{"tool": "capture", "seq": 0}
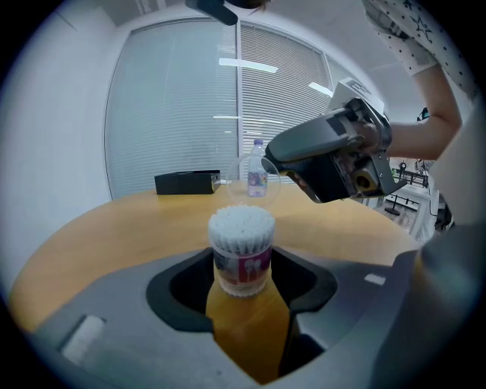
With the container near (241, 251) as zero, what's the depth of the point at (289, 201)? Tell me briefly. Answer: Just about 292 millimeters.
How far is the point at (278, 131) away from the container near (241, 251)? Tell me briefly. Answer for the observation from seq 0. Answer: approx 975 millimeters
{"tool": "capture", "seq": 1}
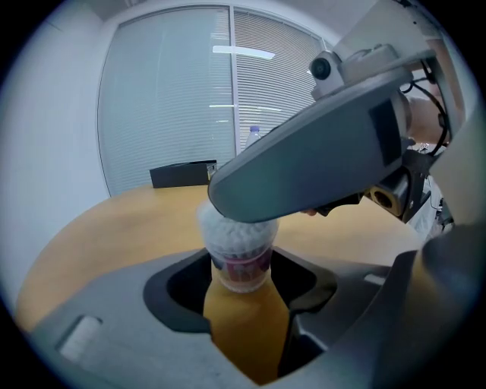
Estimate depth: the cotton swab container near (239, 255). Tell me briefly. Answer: Maybe 68 millimeters.
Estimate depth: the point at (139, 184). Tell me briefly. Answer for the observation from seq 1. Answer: That's 671 millimeters.
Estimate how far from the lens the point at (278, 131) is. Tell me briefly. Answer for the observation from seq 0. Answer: The depth is 835 millimeters.
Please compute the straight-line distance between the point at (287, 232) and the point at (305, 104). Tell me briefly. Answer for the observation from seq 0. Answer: They're about 1195 millimeters apart.
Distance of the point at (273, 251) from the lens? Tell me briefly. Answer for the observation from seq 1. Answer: About 83 millimeters.
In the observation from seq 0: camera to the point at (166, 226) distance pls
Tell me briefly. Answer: Close to 206 millimeters.
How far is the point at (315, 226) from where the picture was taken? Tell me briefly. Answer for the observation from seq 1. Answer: It's roughly 170 millimeters from the lens.
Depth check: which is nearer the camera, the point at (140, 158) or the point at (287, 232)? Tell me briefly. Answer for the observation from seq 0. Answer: The point at (287, 232), it seems.
